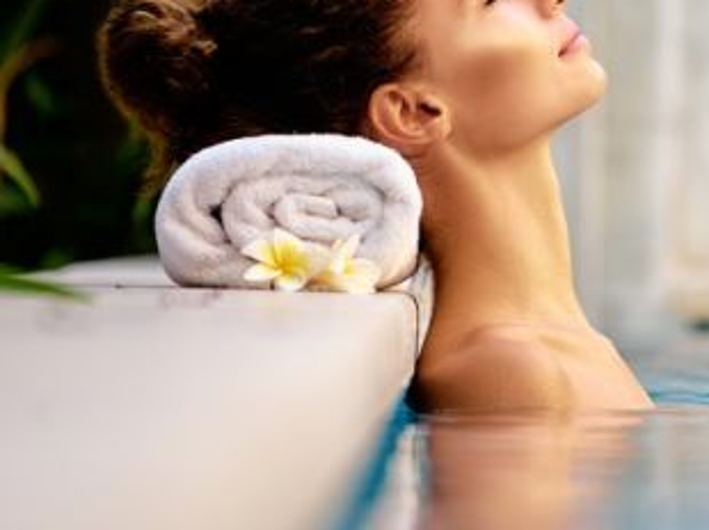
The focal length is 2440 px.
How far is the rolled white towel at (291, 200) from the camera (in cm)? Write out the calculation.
Edge pixels: (156, 208), (422, 208)
Physical size ≈ 26.3 cm
Size in pixels = 422 − 156 = 266 px
Distance = focal length × physical size / size in pixels = 2440 × 26.3 / 266 = 241.2 cm
